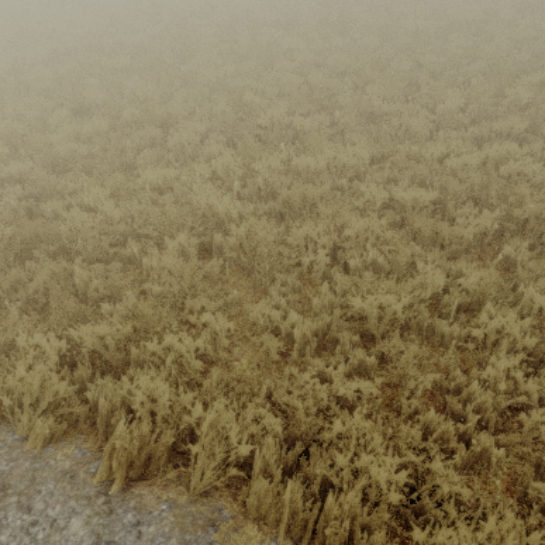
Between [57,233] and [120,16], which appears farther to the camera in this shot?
[120,16]

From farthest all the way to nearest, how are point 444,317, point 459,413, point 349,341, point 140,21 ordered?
point 140,21, point 444,317, point 349,341, point 459,413

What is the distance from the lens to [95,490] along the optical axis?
10.4ft

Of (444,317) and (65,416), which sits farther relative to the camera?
(444,317)

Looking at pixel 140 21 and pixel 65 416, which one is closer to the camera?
pixel 65 416

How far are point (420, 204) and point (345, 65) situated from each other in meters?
7.33

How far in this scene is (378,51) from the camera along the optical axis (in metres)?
13.6

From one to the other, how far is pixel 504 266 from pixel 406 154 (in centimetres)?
265

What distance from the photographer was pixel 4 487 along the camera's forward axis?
319cm

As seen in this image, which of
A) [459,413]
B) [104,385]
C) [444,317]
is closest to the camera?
[459,413]

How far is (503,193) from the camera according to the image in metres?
6.94

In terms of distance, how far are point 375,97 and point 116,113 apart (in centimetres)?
570

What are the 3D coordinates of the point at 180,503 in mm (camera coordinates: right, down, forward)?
(-690, 1752, 3202)

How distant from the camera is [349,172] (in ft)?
25.4

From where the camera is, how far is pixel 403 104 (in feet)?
32.8

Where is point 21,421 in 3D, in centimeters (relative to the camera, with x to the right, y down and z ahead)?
(-213, 129, 373)

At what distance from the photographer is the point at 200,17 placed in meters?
18.6

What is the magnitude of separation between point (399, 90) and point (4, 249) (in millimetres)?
8521

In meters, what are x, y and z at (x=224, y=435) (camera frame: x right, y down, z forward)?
(-0.38, 1.33, 3.50)

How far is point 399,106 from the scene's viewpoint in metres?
9.95

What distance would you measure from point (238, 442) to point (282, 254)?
2.89 m

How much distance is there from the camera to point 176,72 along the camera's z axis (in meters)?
12.7

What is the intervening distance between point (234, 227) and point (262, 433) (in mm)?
3000
